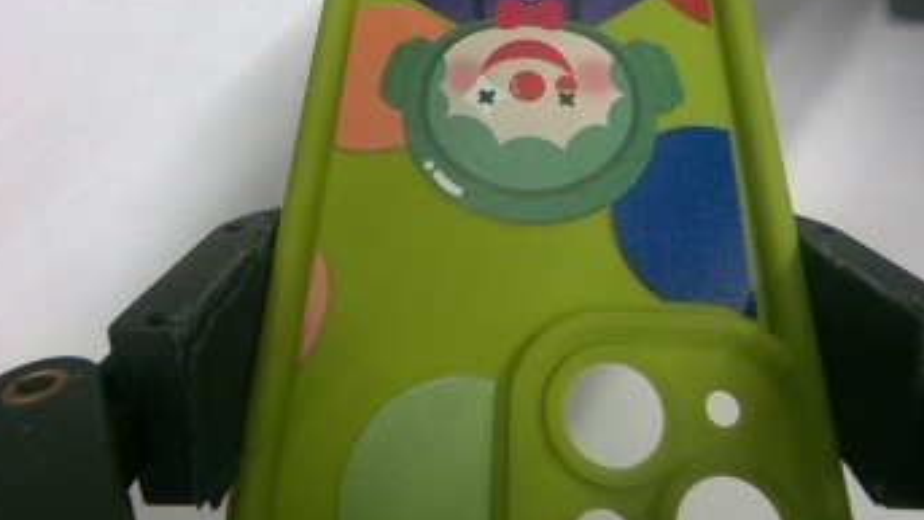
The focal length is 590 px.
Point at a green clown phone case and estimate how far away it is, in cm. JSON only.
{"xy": [540, 365], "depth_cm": 7.0}
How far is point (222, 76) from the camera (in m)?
0.189
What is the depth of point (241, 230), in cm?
8.2
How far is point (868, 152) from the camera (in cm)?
18.9
